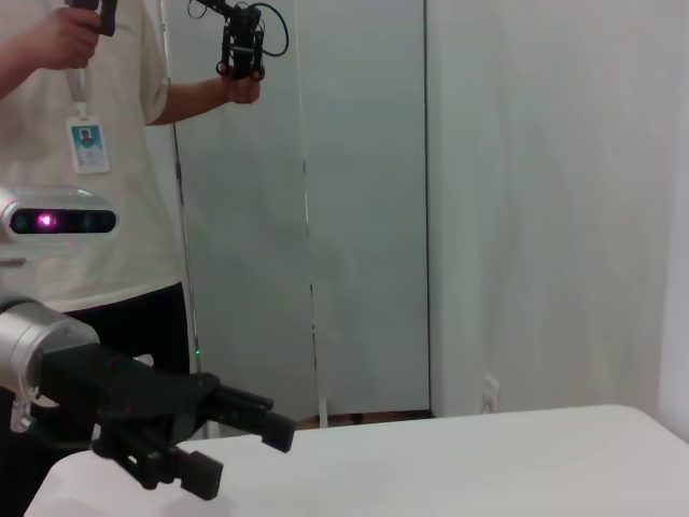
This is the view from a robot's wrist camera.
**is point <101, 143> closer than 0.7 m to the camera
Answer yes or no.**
No

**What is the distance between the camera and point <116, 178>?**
1.22 m

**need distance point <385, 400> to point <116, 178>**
1.39 m

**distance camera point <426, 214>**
2.15 m

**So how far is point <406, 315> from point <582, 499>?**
1.70 m

